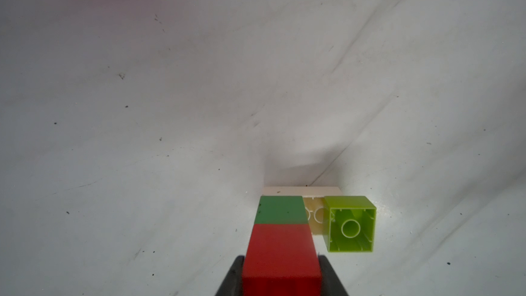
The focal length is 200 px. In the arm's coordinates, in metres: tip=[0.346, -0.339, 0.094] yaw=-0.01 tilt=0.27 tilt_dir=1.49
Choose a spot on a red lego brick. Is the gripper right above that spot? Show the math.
Red lego brick: pixel (282, 272)
Where the gripper would land: (283, 268)
Offset right in the image: about 0.000 m
Offset up in the image: about 0.010 m
Image right, in the arm's axes = (cos(yaw), sin(yaw)) = (cos(-0.01), sin(-0.01)) = (1.000, -0.010)
Image up, in the arm's axes = (-sin(yaw), cos(yaw)) = (0.010, 1.000)
Move = offset right * image right + offset up * image up = 0.000 * (1.000, -0.010) + 0.010 * (0.010, 1.000) = (0.000, 0.010) m
Goal = tip + move = (0.346, -0.339) + (0.000, 0.010) = (0.346, -0.329) m
Length of the move = sqrt(0.000^2 + 0.010^2) = 0.010 m
Lined up (within 0.02 m)? 0.010 < 0.02, so yes
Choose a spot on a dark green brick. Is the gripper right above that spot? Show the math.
Dark green brick: pixel (278, 209)
Where the gripper would land: (283, 268)
Offset right in the image: about -0.002 m
Offset up in the image: about 0.010 m
Image right, in the arm's axes = (cos(yaw), sin(yaw)) = (cos(-0.01), sin(-0.01)) = (1.000, -0.010)
Image up, in the arm's axes = (-sin(yaw), cos(yaw)) = (0.010, 1.000)
Move = offset right * image right + offset up * image up = -0.002 * (1.000, -0.010) + 0.010 * (0.010, 1.000) = (-0.002, 0.010) m
Goal = tip + move = (0.346, -0.339) + (-0.002, 0.010) = (0.344, -0.329) m
Length of the move = sqrt((-0.002)^2 + 0.010^2) = 0.010 m
Lined up (within 0.02 m)? 0.010 < 0.02, so yes
